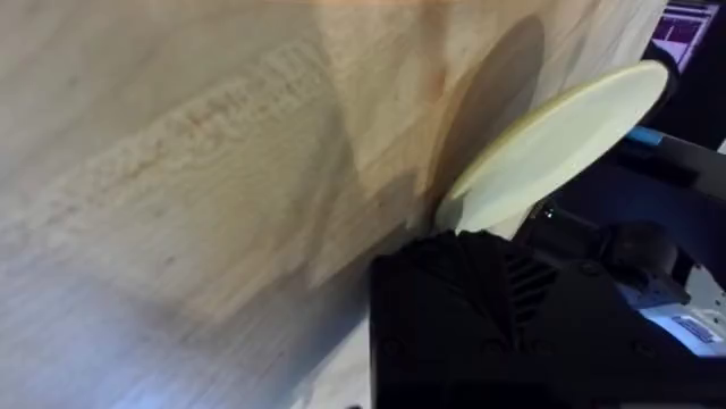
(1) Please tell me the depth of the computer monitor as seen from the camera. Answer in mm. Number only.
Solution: 1642
